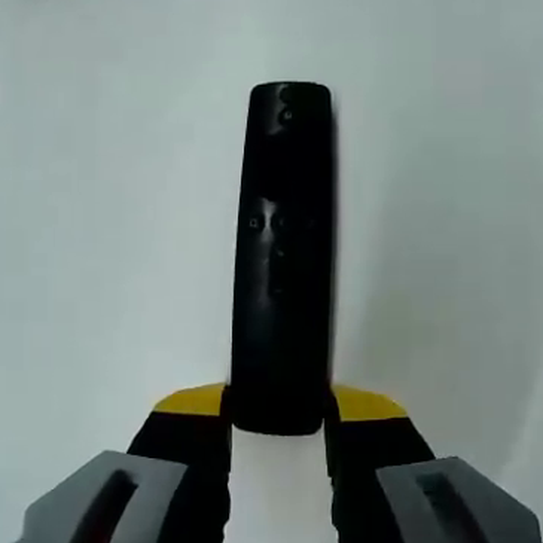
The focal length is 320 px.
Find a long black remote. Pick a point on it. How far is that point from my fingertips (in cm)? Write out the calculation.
Where the fingertips would meet: at (278, 350), depth ≈ 12.4 cm
Long black remote: at (278, 390), depth ≈ 10.6 cm
Ahead = object depth - fingertip depth = 10.6 - 12.4 = -1.8 cm
Right of the fingertips ≈ 0.1 cm
Down from the fingertips ≈ 0.9 cm
Straight-line distance = √(ahead² + right² + down²) = √((-1.8)² + 0.1² + 0.9²) = 2.0 cm
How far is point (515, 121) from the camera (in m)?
0.140
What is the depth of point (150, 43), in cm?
16.1
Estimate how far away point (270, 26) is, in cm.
15.8
